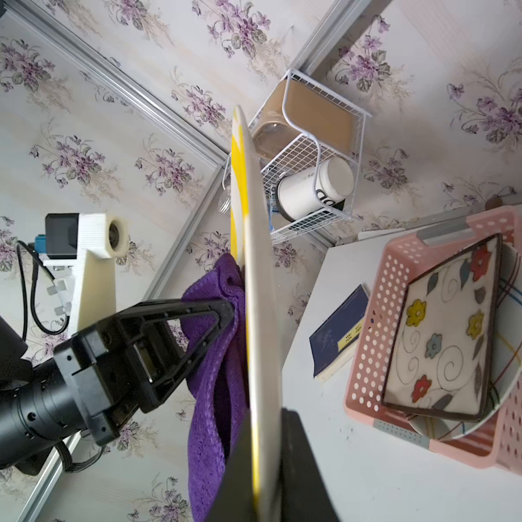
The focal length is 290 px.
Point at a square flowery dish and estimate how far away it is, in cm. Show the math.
Pixel: (441, 334)
Endpoints: (431, 416), (451, 256)
Apparent span = sqrt((451 - 431)^2 + (416 - 256)^2) = 161 px
Real span ≈ 21.4 cm
Distance = focal length * real span / apparent span = 290 * 21.4 / 161 = 38.5 cm
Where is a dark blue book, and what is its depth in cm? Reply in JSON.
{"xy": [339, 334], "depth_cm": 64.3}
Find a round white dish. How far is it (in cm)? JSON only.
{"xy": [517, 313], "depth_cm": 30.2}
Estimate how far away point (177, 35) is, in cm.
55.2
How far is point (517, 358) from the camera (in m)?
0.276
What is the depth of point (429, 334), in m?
0.428
